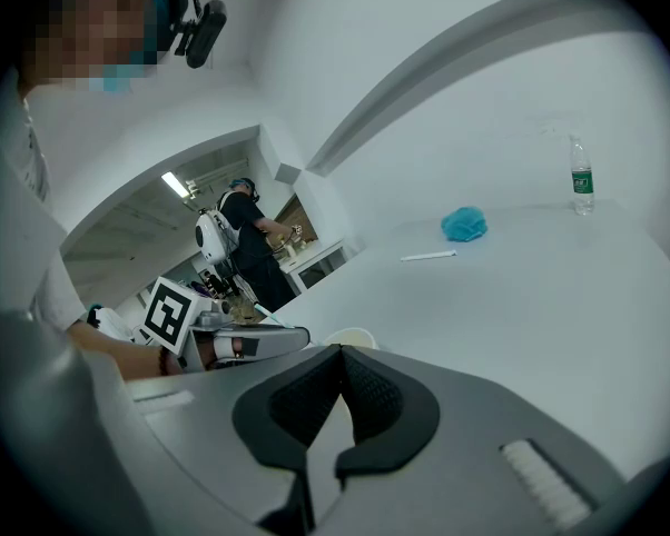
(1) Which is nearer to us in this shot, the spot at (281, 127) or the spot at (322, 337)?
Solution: spot at (322, 337)
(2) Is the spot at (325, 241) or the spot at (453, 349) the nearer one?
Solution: spot at (453, 349)
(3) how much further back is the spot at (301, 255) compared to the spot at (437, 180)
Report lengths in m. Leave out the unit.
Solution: 0.8
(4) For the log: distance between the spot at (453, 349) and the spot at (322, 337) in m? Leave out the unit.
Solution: 0.3
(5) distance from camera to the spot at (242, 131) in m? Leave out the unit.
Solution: 1.2
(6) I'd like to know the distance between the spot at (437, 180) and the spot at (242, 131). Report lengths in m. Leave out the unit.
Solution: 1.7
